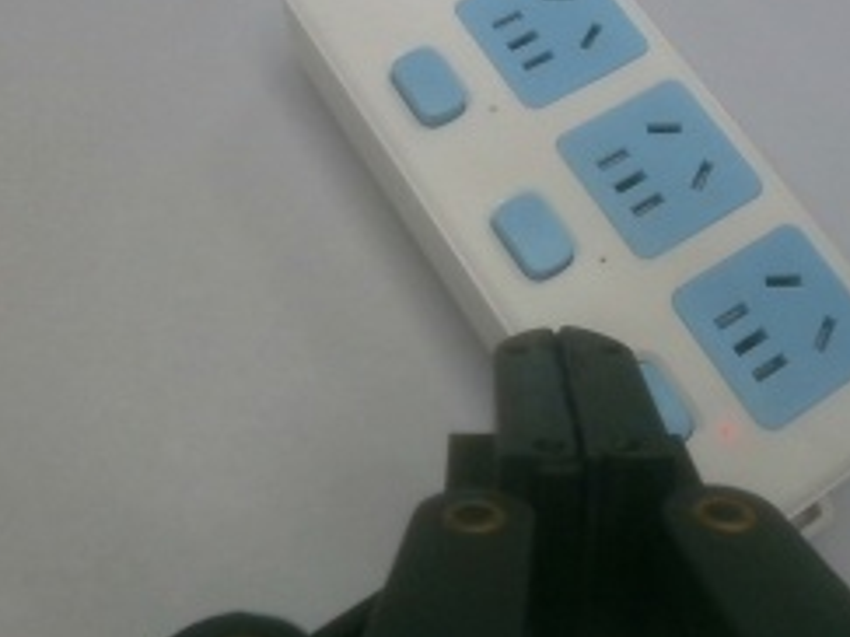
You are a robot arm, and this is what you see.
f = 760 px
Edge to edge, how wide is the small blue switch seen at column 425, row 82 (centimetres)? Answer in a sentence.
For the small blue switch seen at column 425, row 82, the width is 1.3 centimetres.
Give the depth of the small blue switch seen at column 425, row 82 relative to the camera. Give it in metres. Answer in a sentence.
Seen from the camera, the small blue switch seen at column 425, row 82 lies at a depth of 0.163 metres.
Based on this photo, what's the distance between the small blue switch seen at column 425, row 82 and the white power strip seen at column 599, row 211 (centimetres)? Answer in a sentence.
The distance from the small blue switch seen at column 425, row 82 to the white power strip seen at column 599, row 211 is 4.7 centimetres.
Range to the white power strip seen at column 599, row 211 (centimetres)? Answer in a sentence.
Along the camera's viewing axis, the white power strip seen at column 599, row 211 is 15.7 centimetres out.
